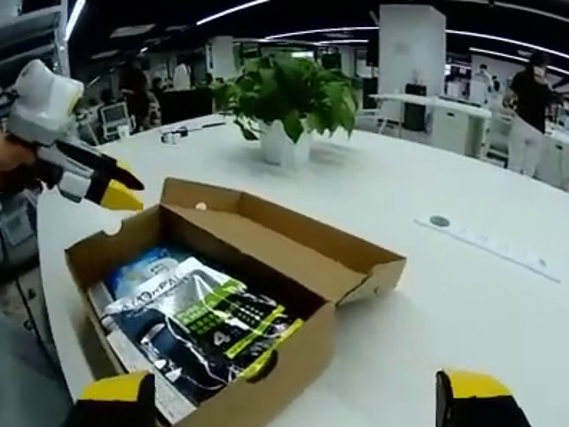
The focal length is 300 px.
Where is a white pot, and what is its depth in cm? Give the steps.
Location: (283, 151)
Edge pixels: (260, 137), (309, 153)
Apparent span = √((309 - 260)² + (153 - 137)²) = 52 px
True span ≈ 13.9 cm
Depth = focal length × true span / apparent span = 300 × 13.9 / 52 = 80.2 cm
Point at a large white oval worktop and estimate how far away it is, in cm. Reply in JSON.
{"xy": [522, 364], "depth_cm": 24.2}
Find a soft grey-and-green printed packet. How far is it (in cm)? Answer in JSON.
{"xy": [199, 321], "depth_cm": 24.3}
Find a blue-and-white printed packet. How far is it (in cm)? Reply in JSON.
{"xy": [139, 272], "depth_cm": 35.1}
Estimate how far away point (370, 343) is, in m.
0.296
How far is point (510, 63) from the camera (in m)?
4.136
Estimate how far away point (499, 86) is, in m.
4.173
